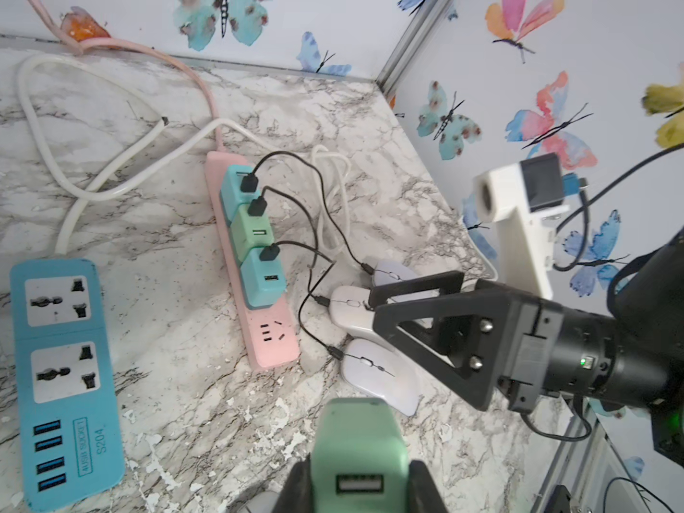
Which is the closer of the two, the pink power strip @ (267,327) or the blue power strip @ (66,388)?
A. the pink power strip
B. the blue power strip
B.
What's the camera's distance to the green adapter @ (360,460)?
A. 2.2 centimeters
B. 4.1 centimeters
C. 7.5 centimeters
C.
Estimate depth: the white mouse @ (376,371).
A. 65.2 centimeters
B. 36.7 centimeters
B.
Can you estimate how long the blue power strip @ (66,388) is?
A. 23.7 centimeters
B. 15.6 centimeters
B.
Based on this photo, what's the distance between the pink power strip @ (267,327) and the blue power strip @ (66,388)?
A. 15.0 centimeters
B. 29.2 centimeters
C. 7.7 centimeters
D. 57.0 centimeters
A.
